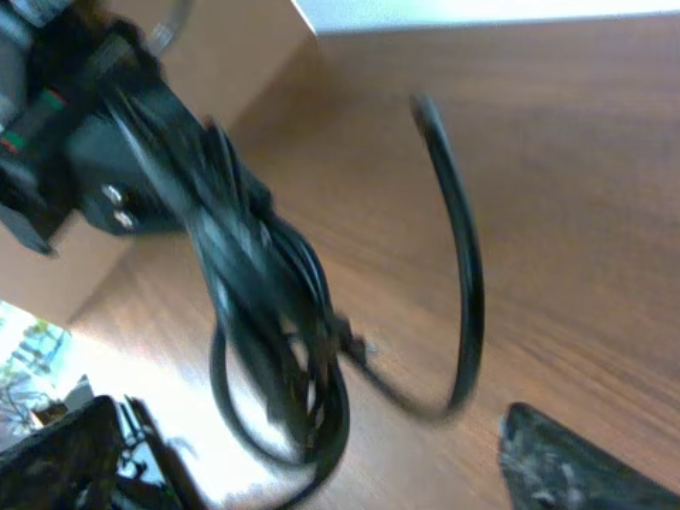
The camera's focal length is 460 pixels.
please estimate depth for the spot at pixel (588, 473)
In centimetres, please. 6.7
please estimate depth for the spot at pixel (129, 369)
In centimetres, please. 69.0
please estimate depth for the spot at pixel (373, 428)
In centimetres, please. 43.3
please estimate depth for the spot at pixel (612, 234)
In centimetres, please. 41.7
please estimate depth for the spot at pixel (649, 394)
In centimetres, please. 33.8
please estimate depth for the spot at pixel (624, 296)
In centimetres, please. 38.4
